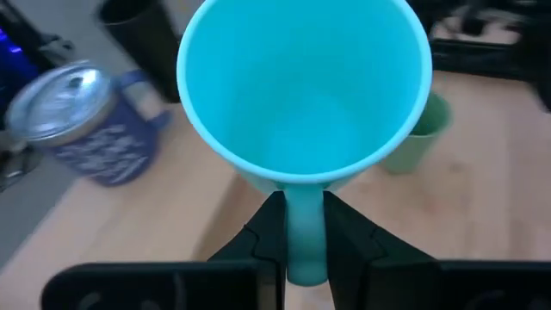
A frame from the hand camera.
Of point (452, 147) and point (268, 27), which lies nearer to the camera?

Point (268, 27)

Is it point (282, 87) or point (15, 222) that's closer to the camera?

Point (282, 87)

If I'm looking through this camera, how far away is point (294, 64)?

Approximately 141 mm

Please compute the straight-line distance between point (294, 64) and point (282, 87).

Approximately 14 mm

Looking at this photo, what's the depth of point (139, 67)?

Approximately 345 mm

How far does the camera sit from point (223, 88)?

Approximately 122 mm

